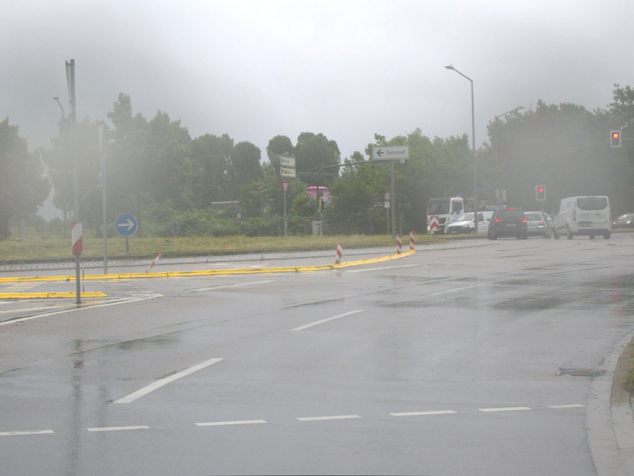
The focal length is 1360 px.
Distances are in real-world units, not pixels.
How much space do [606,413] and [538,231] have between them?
197ft

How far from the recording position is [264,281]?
82.7ft

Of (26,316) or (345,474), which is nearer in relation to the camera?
(345,474)

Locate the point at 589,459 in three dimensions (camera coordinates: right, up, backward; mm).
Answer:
(1661, -1341, -8308)

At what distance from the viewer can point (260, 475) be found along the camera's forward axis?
303 inches

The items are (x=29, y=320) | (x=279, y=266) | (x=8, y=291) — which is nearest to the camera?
(x=29, y=320)

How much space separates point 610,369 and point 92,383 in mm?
10051

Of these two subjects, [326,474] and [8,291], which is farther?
[8,291]

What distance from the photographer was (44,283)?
25.6m

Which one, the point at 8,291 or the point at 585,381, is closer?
the point at 585,381

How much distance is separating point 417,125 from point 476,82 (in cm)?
242

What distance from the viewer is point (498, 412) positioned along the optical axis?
1019 cm

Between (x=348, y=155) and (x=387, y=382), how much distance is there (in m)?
7.74

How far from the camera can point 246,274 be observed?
2829 cm

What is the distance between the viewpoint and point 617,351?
1414 cm

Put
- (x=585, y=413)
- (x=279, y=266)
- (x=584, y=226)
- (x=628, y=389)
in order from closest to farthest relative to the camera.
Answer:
(x=585, y=413) < (x=628, y=389) < (x=279, y=266) < (x=584, y=226)

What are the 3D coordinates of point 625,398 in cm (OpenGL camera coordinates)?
(246, -127, -1085)

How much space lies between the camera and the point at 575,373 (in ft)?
41.3

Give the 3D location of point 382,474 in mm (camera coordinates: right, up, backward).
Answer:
(382, -1368, -7914)

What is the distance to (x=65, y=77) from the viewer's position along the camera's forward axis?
2056 centimetres

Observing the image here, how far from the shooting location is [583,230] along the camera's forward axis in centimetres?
6297

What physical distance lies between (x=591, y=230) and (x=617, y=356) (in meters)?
49.2

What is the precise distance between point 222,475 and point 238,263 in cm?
2463
